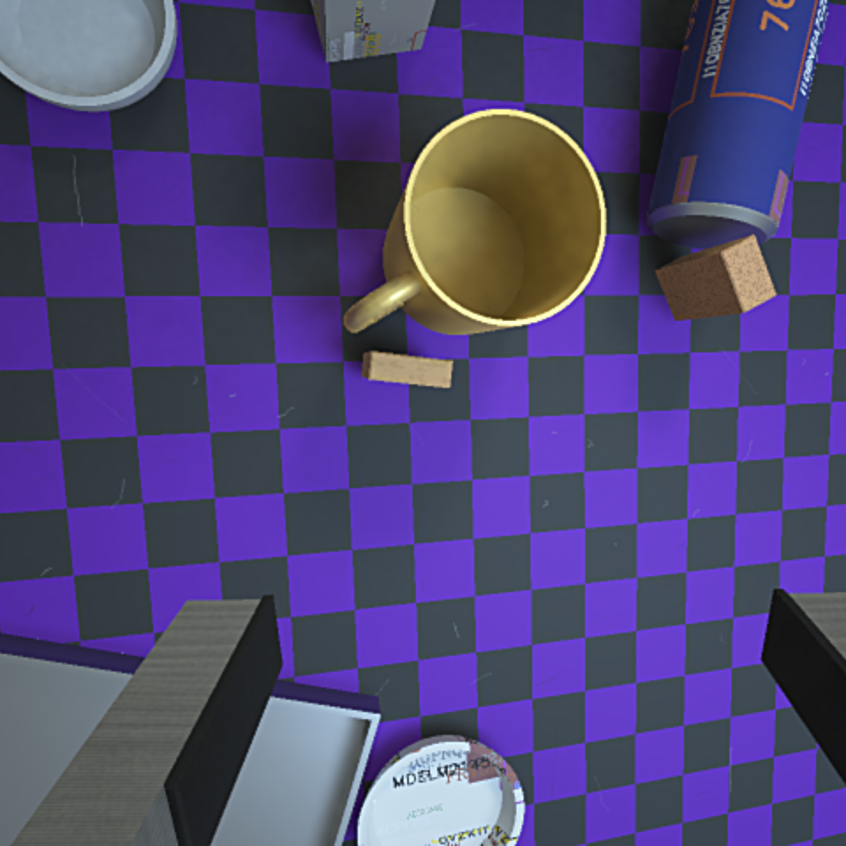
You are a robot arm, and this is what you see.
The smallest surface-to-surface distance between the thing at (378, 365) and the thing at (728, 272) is 0.144 meters.
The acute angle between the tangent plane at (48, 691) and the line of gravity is 90°.
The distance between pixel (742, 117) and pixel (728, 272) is 0.073 meters.
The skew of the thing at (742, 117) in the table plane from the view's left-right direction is 79°.
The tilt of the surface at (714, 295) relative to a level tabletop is 90°.
